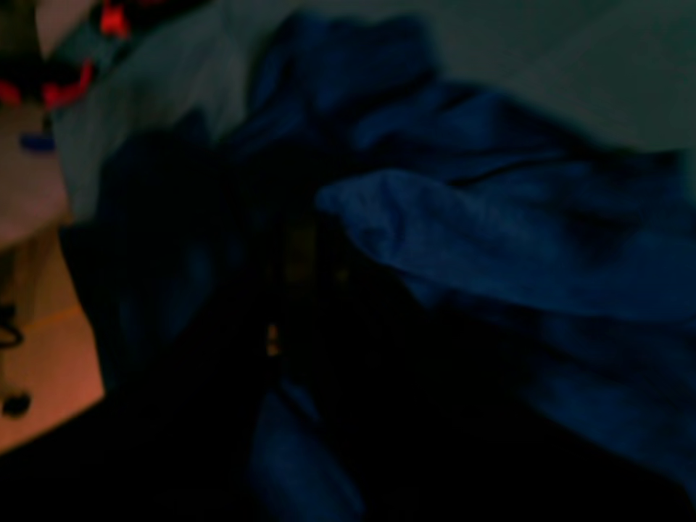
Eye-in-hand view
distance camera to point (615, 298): 15.1 centimeters
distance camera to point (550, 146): 17.8 centimeters
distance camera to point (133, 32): 32.1 centimeters
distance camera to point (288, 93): 22.1 centimeters
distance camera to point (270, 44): 23.1 centimeters
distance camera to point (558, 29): 19.1 centimeters
